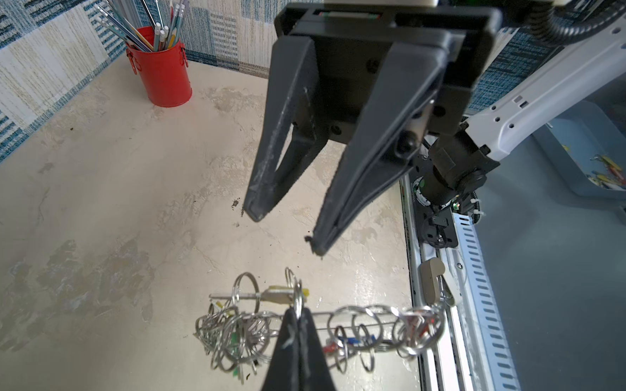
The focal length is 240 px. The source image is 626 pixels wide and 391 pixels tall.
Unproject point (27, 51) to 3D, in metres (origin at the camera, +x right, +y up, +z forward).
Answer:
(-0.524, 0.247, 0.383)

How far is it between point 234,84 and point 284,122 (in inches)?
21.60

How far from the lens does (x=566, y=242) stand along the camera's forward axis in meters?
0.505

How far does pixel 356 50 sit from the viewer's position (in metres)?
0.105

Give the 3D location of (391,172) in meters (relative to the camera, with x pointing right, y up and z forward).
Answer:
(0.040, 0.012, 0.126)

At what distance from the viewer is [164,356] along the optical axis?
0.289 meters

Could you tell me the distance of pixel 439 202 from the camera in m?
0.455

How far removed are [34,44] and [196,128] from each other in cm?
31.6

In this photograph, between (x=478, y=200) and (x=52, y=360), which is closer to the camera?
(x=52, y=360)

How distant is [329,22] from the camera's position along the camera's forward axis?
11.2cm

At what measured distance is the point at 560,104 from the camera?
31.1 centimetres

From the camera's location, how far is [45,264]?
307 millimetres

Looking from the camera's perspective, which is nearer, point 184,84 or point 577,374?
point 577,374

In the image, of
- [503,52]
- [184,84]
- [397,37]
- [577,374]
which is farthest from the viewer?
[503,52]

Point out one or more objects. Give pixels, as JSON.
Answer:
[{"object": "keys", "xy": [277, 296]}]

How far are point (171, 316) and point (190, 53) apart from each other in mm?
646

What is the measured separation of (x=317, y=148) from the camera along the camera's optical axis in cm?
15.0
